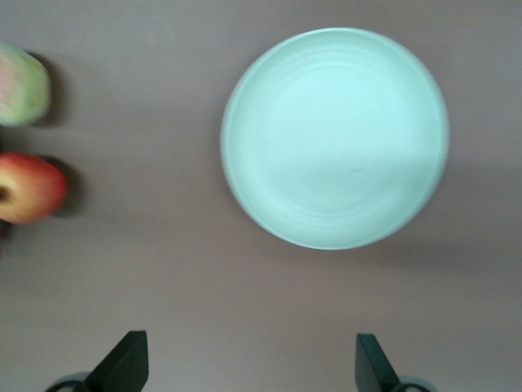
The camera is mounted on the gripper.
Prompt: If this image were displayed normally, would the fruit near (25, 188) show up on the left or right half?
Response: Left

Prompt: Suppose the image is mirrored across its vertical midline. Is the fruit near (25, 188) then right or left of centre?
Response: Right

